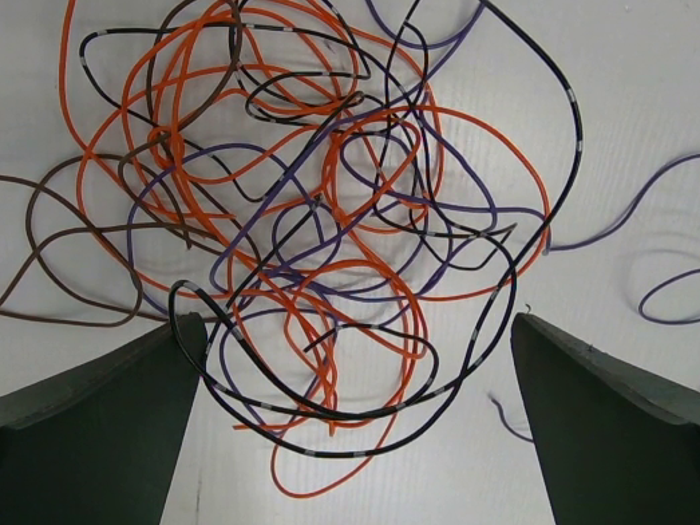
From where this photo was taken, how far away is point (383,97)?
(A) 36.3cm
(B) 13.5cm
(C) 22.1cm
-> C
Length of the straight line joining point (20,208) and point (126,237)?
(A) 4.1cm
(B) 7.2cm
(C) 2.3cm
-> A
What's the camera's distance to point (403,474)?
(A) 28.7cm
(B) 18.9cm
-> A
how far between point (257,311) and point (383,97)
(A) 5.6cm
(B) 42.5cm
(C) 21.6cm
(D) 11.0cm
-> D
Please determine whether point (257,311) is closer to the camera than point (244,48).
(A) No
(B) Yes
-> A
Find the distance between point (126,237) and the camera.
(A) 22.1cm
(B) 11.9cm
(C) 6.4cm
-> A
How much distance separates the camera from point (20,208)?
(A) 21.1cm
(B) 10.6cm
-> A
